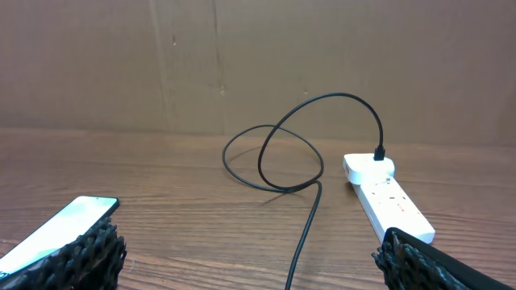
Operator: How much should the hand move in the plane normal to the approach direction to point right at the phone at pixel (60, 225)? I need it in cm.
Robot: Move 27.1 cm left and 18.1 cm down.
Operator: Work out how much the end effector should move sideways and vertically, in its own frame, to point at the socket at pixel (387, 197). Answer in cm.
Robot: You'd move 18.6 cm right and 15.3 cm down.
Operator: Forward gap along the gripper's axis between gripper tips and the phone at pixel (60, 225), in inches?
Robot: About 8.1 in.
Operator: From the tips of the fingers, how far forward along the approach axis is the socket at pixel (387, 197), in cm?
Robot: I'd say 23.6 cm.
